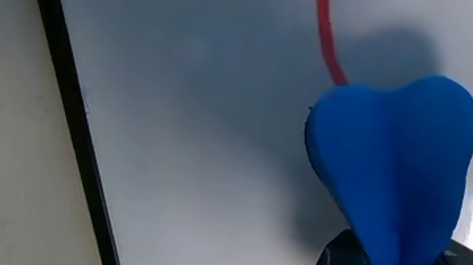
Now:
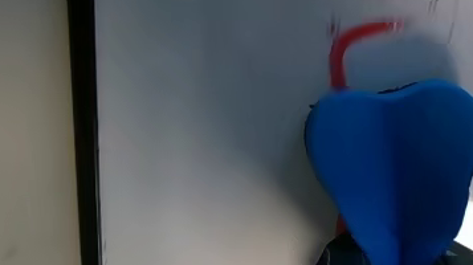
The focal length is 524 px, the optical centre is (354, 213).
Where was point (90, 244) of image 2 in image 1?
[74, 78]
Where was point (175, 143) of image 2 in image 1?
out of view
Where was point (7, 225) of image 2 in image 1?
out of view
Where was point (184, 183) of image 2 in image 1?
out of view
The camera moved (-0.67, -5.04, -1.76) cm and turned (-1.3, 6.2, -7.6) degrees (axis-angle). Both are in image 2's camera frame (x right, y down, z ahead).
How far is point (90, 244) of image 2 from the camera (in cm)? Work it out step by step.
Match in image 1: (74, 78)
Lens distortion: small
With the camera's turn undone = (74, 78) rotated by (1.3, -6.2, 7.6) degrees = (17, 13)
Shift in y = 13 - 244 = -231 px
Pixels from centre = 13 - 213 = -200 px
Depth = (focal length * move down - pixels from centre * move ahead) / shift = (524 * (-5.04) - (-200) * (-1.76)) / (-231) = (-2640.96 - 352) / (-231) = -2992.96 / (-231) = 13.0 cm
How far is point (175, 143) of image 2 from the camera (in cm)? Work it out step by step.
Match in image 1: out of view, so can't triangulate
Depth by eye ≈ 12.2 cm
